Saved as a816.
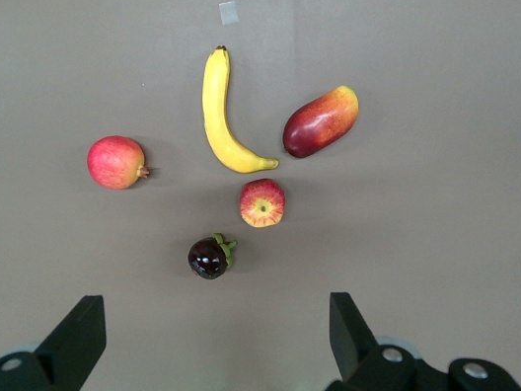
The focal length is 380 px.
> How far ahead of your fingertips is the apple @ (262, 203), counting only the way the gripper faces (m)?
0.361
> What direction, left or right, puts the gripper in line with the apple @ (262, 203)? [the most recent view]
right
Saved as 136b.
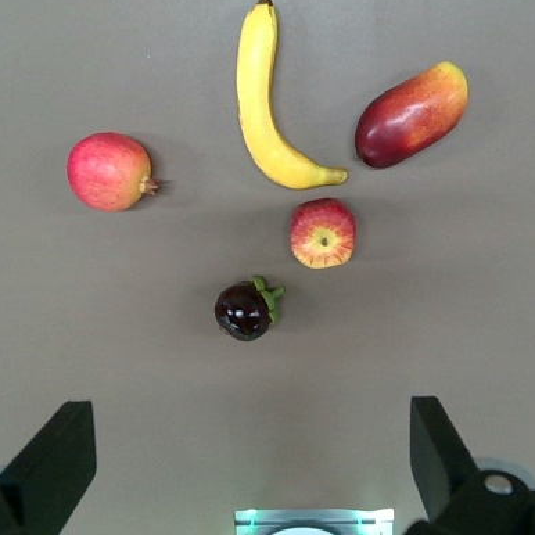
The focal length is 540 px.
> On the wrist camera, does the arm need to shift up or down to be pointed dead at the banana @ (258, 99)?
up
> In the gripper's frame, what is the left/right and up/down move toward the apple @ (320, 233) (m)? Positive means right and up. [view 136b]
(+0.039, +0.008)
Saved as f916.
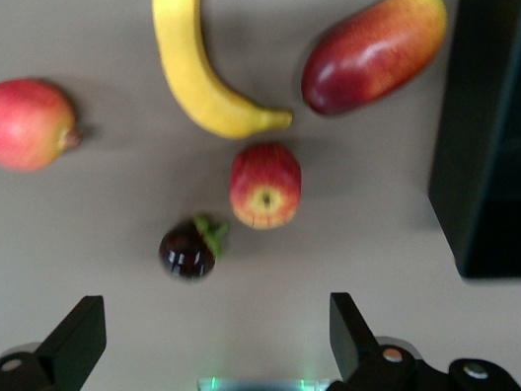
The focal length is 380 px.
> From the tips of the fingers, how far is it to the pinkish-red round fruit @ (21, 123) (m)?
0.235
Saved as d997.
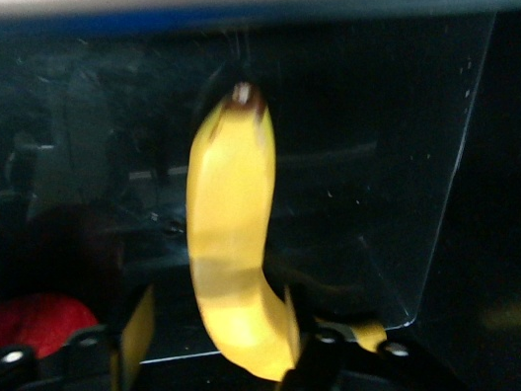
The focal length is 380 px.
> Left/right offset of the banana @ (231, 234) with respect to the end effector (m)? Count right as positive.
+0.005
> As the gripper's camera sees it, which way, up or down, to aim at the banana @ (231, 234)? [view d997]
up
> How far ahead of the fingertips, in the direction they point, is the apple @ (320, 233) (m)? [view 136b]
0.346
